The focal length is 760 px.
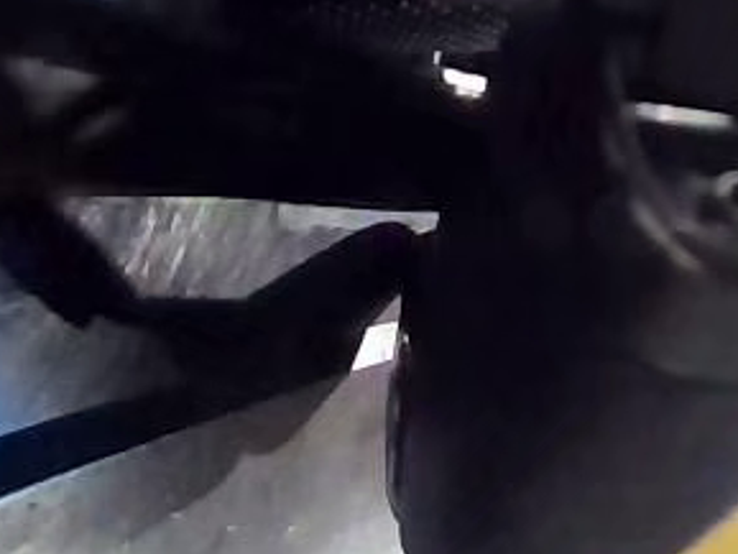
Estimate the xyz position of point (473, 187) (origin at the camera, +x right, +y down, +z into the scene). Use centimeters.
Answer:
(1.1, -0.9, 7.9)

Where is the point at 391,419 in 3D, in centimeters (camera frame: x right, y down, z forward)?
(0.3, 2.0, 11.0)

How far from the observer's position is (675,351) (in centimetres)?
6.9

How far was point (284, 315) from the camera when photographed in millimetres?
103

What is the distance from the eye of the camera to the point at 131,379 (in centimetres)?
9.6

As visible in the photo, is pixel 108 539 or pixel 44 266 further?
pixel 108 539

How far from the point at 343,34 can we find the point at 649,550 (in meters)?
0.065

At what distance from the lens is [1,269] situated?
7.8 cm

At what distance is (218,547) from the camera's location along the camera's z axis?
0.118 meters

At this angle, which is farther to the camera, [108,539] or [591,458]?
[108,539]

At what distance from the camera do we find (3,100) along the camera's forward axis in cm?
7.0

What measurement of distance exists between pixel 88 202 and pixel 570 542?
6.6cm

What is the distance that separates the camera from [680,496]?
3.20 inches

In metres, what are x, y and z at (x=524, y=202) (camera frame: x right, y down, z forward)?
(0.014, -0.007, 0.071)

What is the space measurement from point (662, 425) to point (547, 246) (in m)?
0.020

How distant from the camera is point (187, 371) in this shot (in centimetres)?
10.1

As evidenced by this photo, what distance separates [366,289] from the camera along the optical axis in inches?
4.10

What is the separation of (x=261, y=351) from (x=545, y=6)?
0.193ft

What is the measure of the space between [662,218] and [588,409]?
0.023m
